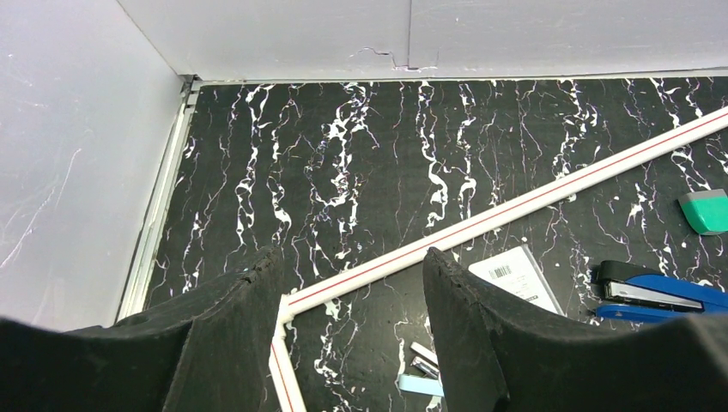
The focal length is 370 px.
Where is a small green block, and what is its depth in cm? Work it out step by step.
Location: (704, 205)
Opposite edges: (703, 191), (703, 234)
Size in the image = 234 - 191 = 43 px
Actual size: about 5.3 cm
Depth = focal length * actual size / size in the image = 370 * 5.3 / 43 = 45.6 cm
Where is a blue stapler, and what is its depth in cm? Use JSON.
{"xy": [656, 296], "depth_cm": 41.3}
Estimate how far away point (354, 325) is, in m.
0.457
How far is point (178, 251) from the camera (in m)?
0.517
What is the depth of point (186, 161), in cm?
57.0
